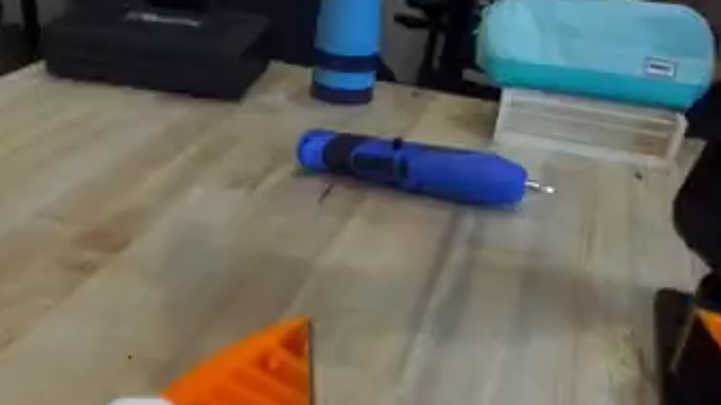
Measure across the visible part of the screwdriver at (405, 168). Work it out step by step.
True size ≈ 20.7 cm
Edge pixels: (295, 153), (526, 185)
Size in the image = √((526 − 295)² + (185 − 153)²) = 233 px
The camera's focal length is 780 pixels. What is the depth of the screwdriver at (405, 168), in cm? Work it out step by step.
Depth = focal length × true size ÷ size in the image = 780 × 20.7 ÷ 233 = 69.3 cm
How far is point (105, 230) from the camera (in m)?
0.60
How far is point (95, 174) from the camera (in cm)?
68.2
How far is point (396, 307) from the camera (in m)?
0.54
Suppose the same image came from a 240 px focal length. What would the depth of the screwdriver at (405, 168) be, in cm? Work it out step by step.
Depth = focal length × true size ÷ size in the image = 240 × 20.7 ÷ 233 = 21.3 cm
